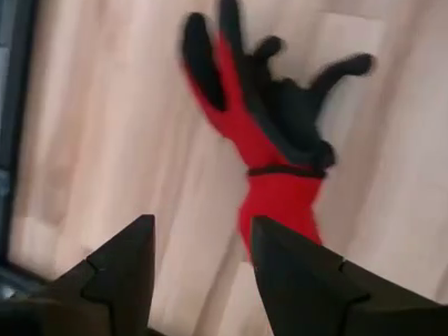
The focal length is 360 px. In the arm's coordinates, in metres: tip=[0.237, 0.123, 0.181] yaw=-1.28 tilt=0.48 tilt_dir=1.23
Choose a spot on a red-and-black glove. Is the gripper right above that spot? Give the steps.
Red-and-black glove: pixel (265, 135)
Where the gripper would land: (271, 186)
Offset right in the image ≈ -0.003 m
Offset up in the image ≈ 0.033 m
Image right, in the arm's axes = (cos(yaw), sin(yaw)) = (cos(-1.28), sin(-1.28)) = (0.287, -0.958)
Image up, in the arm's axes = (-sin(yaw), cos(yaw)) = (0.958, 0.287)
Move = offset right · image right + offset up · image up = -0.003 · (0.287, -0.958) + 0.033 · (0.958, 0.287) = (0.031, 0.012) m
Target = tip + move = (0.237, 0.123) + (0.031, 0.012) = (0.268, 0.135) m
Distance to move = √(0.031² + 0.012²) = 0.033 m
Lined up (within 0.02 m)? 0.033 ≥ 0.02, so no
